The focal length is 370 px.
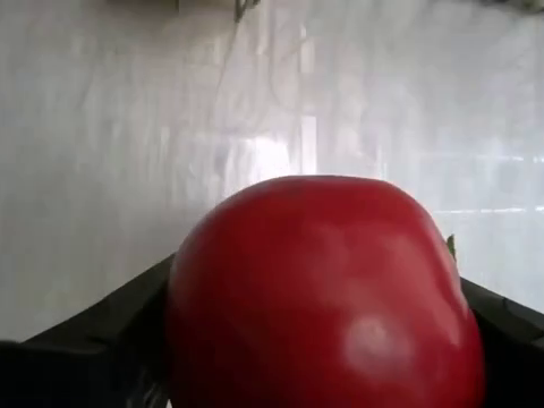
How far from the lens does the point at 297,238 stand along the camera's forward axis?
6.4 centimetres

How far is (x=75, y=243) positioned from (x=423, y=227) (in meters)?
0.130

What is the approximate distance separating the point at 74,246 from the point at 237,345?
113 millimetres

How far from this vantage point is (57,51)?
0.485 ft

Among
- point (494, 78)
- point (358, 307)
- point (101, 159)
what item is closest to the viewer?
point (358, 307)

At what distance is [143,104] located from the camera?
6.13 inches

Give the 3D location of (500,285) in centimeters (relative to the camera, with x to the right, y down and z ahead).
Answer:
(12.3, 4.4, 20.4)

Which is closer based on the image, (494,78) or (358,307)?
(358,307)

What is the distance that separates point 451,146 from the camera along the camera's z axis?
0.648 feet

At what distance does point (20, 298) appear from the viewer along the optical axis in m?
0.138

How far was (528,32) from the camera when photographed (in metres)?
0.215

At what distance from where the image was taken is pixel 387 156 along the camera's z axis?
0.612 feet

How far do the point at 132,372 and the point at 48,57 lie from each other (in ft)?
0.451

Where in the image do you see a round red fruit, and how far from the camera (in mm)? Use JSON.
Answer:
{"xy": [325, 296], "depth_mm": 59}

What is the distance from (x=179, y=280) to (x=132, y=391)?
23 millimetres

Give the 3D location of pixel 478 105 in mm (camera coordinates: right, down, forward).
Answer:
(111, -53, 204)

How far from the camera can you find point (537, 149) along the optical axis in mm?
213

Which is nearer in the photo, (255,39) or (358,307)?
(358,307)
